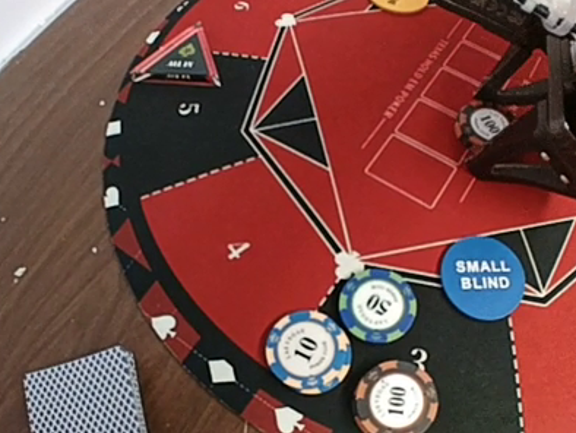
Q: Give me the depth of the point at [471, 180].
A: From the viewpoint of this photo, the point at [471, 180] is 28.5 cm away.
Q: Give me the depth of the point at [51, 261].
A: From the viewpoint of this photo, the point at [51, 261] is 28.4 cm away.
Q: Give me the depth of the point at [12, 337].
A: From the viewpoint of this photo, the point at [12, 337] is 26.1 cm away.
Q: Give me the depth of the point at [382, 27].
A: From the viewpoint of this photo, the point at [382, 27] is 35.6 cm away.
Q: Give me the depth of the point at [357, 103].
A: From the viewpoint of this photo, the point at [357, 103] is 32.0 cm away.
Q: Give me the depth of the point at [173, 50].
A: From the viewpoint of this photo, the point at [173, 50] is 35.1 cm away.
